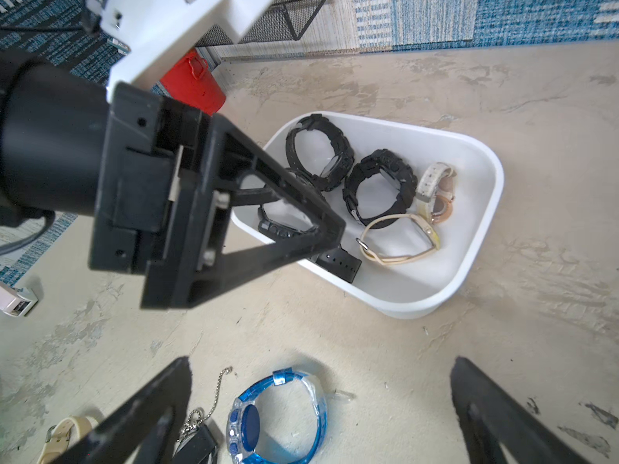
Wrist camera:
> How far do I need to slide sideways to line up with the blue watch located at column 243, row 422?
2.4 inches left
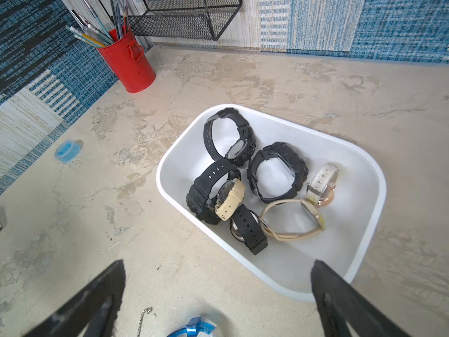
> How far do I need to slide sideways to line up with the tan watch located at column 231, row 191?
0.6 inches right
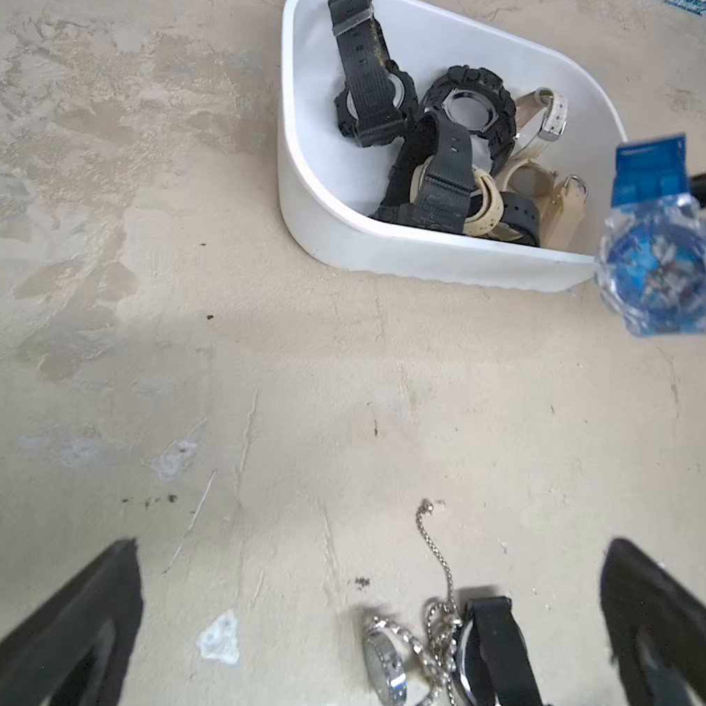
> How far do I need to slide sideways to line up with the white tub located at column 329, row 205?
0.8 inches left
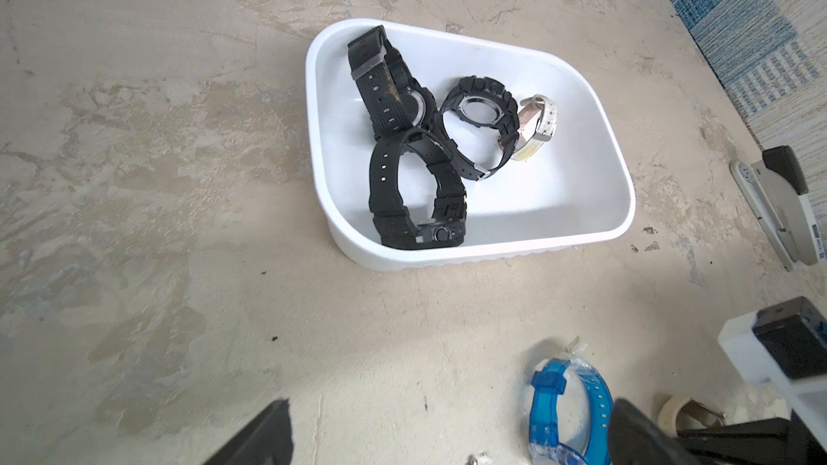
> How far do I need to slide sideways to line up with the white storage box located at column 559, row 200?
4.1 inches right
